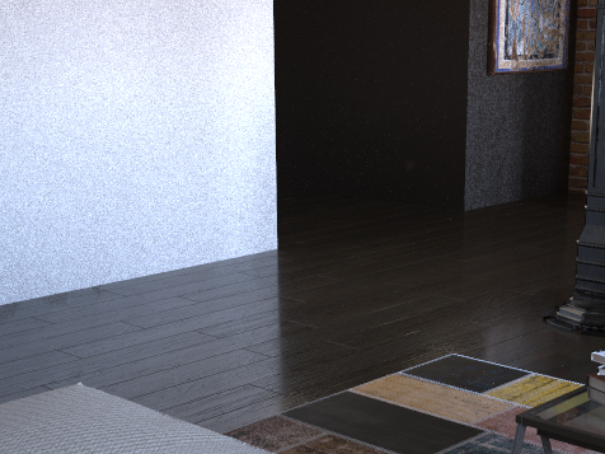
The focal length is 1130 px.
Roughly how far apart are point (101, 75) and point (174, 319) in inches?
44.3

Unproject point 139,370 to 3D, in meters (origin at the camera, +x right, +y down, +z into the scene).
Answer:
(-0.52, 0.46, 3.55)

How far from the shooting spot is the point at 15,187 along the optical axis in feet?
14.5

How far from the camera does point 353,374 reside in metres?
3.49

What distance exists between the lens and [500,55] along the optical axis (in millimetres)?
6525

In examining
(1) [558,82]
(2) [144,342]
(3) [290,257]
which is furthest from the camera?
(1) [558,82]

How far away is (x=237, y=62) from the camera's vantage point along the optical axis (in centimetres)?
518

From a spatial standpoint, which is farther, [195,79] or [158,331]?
[195,79]

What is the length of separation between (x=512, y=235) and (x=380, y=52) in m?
1.64

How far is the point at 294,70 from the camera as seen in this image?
7374mm

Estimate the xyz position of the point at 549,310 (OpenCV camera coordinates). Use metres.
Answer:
(0.93, 0.31, 4.21)

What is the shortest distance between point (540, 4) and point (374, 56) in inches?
39.9

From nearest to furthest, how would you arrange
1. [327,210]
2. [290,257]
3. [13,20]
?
[13,20] → [290,257] → [327,210]

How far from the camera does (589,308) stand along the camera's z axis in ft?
13.1

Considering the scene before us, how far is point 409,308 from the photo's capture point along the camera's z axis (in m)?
4.31

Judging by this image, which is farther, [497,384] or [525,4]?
[525,4]

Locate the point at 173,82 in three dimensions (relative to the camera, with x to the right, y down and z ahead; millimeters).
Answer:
(-555, -618, 4935)

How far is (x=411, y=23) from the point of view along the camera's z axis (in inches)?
262

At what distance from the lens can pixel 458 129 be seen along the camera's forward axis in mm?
6514

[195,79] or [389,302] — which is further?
[195,79]

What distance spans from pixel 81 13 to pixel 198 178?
0.91 metres

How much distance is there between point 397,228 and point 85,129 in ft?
6.56

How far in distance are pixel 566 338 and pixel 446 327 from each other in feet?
1.40
